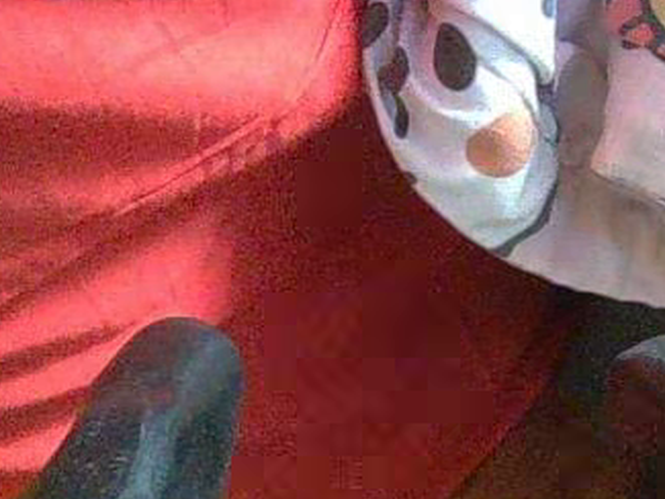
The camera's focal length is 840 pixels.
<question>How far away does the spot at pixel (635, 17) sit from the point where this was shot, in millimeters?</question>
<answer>279</answer>
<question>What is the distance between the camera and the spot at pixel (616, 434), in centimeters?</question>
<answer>10.0</answer>
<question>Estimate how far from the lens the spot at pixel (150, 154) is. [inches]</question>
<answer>8.4</answer>
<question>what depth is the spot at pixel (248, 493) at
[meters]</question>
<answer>0.417</answer>
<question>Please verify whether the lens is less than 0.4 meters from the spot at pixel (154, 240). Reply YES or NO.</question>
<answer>YES.</answer>
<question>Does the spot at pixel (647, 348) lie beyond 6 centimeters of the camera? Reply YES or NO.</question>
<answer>YES.</answer>
